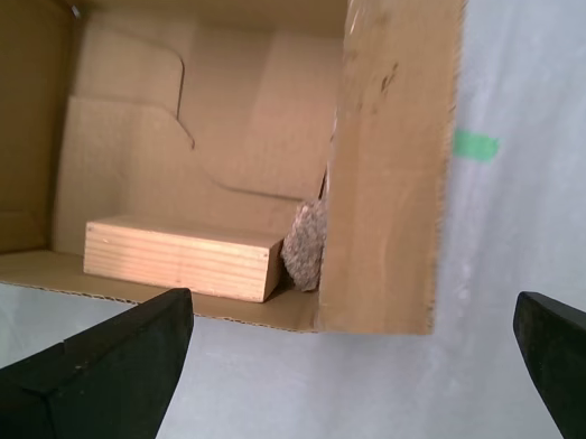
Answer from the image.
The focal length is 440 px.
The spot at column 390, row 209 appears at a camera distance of 18.3 cm.
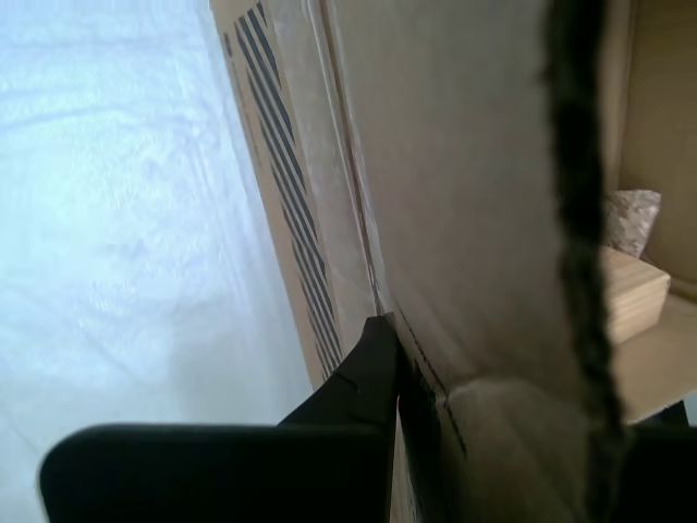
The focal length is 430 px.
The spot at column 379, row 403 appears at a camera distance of 6.2 cm.
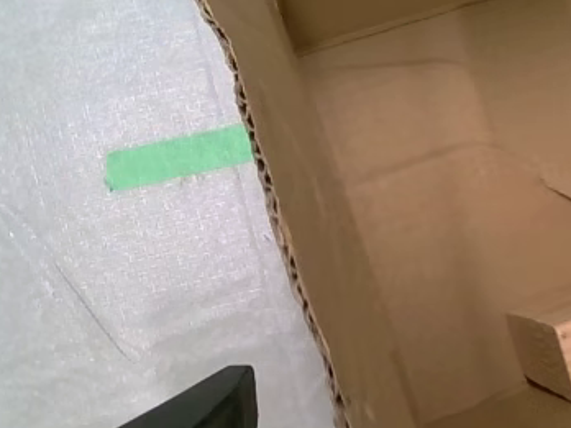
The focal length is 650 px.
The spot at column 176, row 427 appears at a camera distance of 7.9 cm.
